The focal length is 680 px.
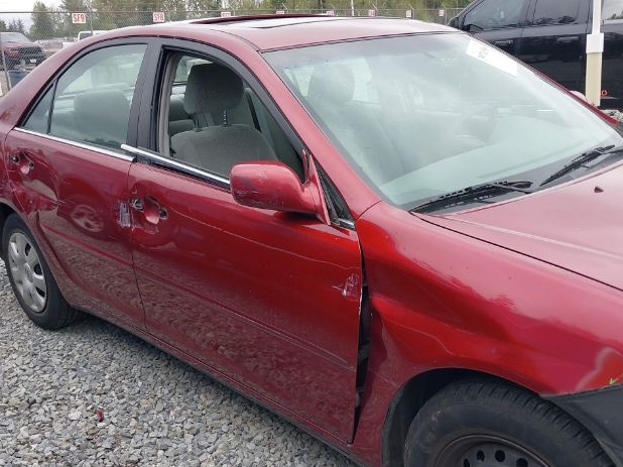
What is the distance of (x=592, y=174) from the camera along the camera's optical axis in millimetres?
2329

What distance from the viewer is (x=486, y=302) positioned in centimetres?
176

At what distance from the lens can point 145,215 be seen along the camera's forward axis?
9.23 feet

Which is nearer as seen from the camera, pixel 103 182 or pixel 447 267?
pixel 447 267

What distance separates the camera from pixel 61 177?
10.7 feet

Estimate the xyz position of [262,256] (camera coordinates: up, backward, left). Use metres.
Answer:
(-0.08, -2.32, 0.17)

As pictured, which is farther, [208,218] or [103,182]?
[103,182]

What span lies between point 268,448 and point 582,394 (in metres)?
1.53

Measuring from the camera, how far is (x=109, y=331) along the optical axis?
3966mm

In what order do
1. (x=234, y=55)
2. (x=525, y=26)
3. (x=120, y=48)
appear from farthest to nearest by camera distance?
(x=525, y=26)
(x=120, y=48)
(x=234, y=55)

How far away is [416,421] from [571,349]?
57 cm

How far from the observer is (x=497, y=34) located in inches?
345

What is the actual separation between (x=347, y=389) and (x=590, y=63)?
544 centimetres

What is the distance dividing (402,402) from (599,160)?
1.18 meters

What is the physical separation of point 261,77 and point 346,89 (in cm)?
32

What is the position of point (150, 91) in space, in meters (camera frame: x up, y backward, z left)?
(0.60, -2.92, 0.68)

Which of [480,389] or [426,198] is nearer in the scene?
[480,389]

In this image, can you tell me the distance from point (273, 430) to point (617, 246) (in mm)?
1670

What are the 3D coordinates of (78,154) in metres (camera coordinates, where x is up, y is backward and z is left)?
(0.36, -3.20, 1.08)

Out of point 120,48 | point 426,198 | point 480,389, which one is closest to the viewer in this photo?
point 480,389

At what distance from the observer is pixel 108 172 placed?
2.98 metres

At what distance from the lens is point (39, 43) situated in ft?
71.4

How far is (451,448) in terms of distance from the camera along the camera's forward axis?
1.92m
